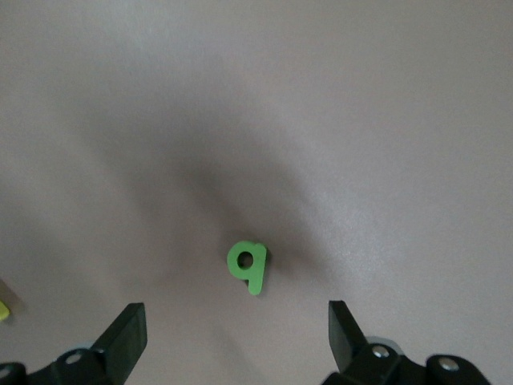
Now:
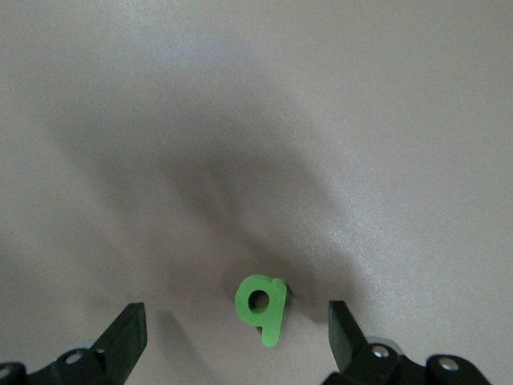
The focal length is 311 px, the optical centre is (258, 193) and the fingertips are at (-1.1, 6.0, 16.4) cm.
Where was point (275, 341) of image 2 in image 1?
[258, 290]
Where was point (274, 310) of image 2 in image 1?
[257, 266]
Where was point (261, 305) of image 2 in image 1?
[247, 263]
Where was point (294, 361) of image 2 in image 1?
[274, 306]
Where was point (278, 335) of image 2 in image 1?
[261, 286]
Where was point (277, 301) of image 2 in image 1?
[259, 260]
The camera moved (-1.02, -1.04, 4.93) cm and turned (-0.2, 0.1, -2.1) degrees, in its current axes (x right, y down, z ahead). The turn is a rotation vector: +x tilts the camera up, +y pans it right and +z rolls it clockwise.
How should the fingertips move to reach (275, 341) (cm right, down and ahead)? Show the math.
Same point in image 1: (258, 290)
Lens distortion: small
Corrected for the turn = (258, 290) rotated by (0.2, -0.1, 2.1) degrees = (254, 289)
Parallax in y = 289 − 341 = -52 px
Pixels from centre = 289 − 193 = 96 px
Depth = (focal length × move down − pixels from centre × move ahead) ÷ parallax = (311 × (-1.04) − 96 × 4.93) ÷ (-52) = (-323.44 − 473.28) ÷ (-52) = -796.72 ÷ (-52) = 15.3 cm
Right of the camera = (x − centre x) × depth ÷ focal length = (275 − 258) × 15.3 ÷ 311 = 0.8 cm
Down from the camera = (y − centre y) × depth ÷ focal length = (341 − 193) × 15.3 ÷ 311 = 7.3 cm
From the fingertips = (right, down, depth) − fingertips = (0.8, 7.3, 15.3) − (-1.1, 6.0, 16.4) = (1.9, 1.3, -1.1) cm
Would closing now pinch that exact spot? maybe
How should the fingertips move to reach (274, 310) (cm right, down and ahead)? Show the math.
Same point in image 1: (257, 266)
Lens distortion: small
Corrected for the turn = (257, 266) rotated by (0.2, -0.1, 2.1) degrees = (254, 265)
Parallax in y = 265 − 310 = -45 px
Pixels from centre = 265 − 193 = 72 px
Depth = (focal length × move down − pixels from centre × move ahead) ÷ parallax = (311 × (-1.04) − 72 × 4.93) ÷ (-45) = (-323.44 − 354.96) ÷ (-45) = -678.4 ÷ (-45) = 15.1 cm
Right of the camera = (x − centre x) × depth ÷ focal length = (274 − 258) × 15.1 ÷ 311 = 0.8 cm
Down from the camera = (y − centre y) × depth ÷ focal length = (310 − 193) × 15.1 ÷ 311 = 5.7 cm
From the fingertips = (right, down, depth) − fingertips = (0.8, 5.7, 15.1) − (-1.1, 6.0, 16.4) = (1.9, -0.3, -1.3) cm
Would closing now pinch that exact spot? yes
